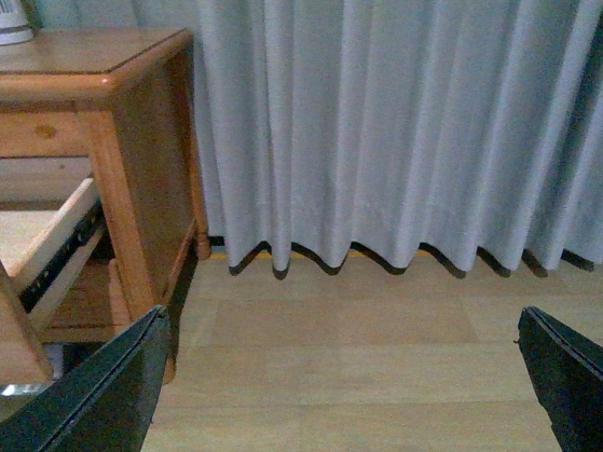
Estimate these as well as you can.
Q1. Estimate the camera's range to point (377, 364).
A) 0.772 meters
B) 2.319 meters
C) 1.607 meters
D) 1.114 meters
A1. A

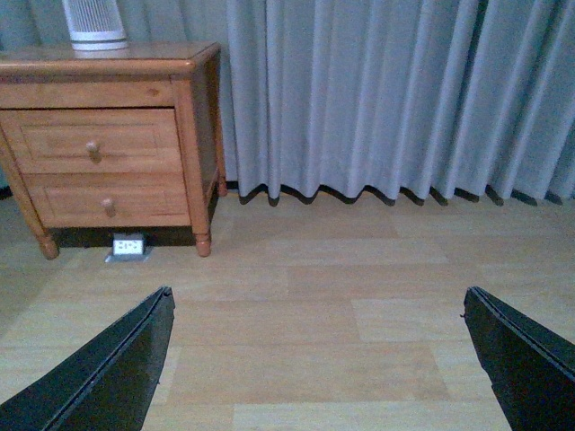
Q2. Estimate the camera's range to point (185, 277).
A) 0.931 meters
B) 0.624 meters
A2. A

